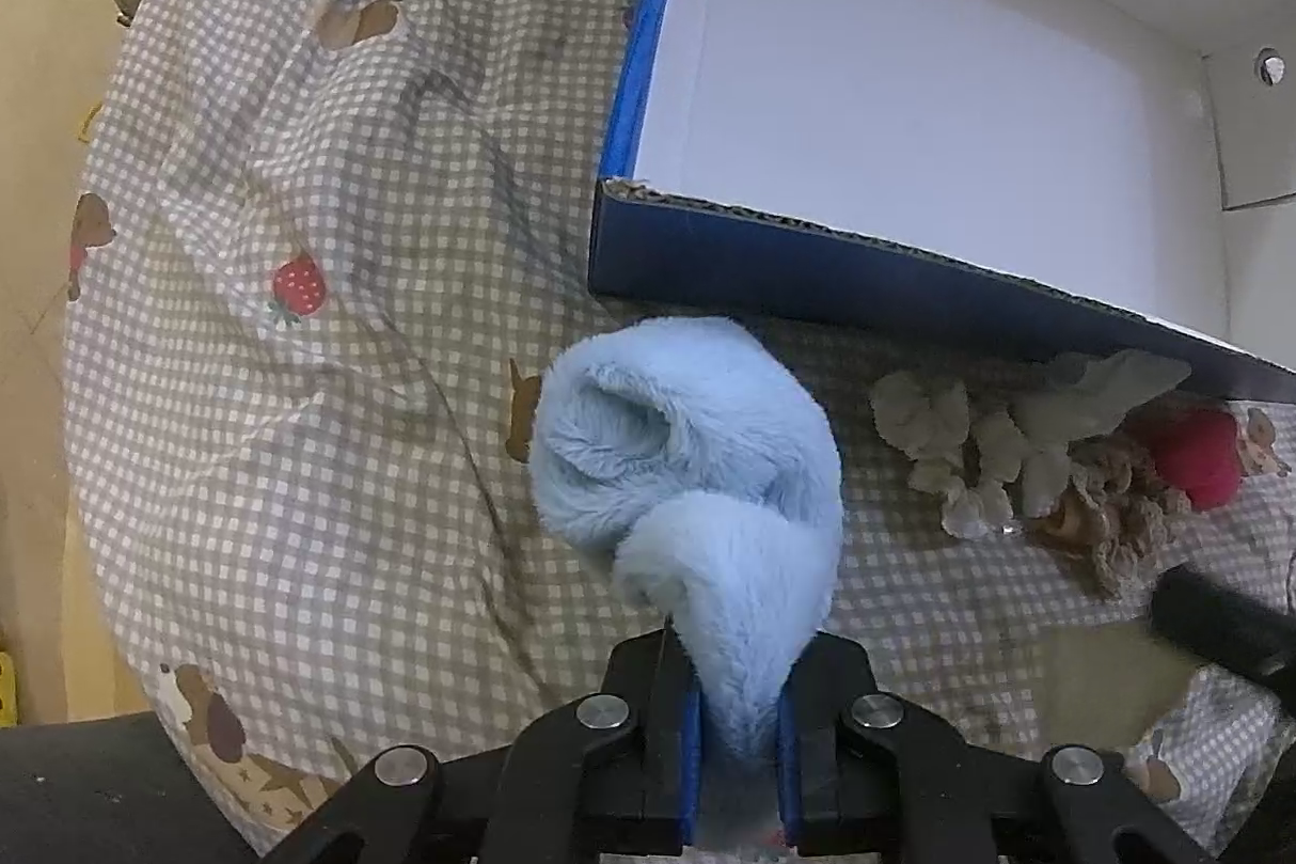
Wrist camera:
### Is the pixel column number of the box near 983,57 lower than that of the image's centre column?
no

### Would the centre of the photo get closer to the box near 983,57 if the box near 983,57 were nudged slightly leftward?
yes

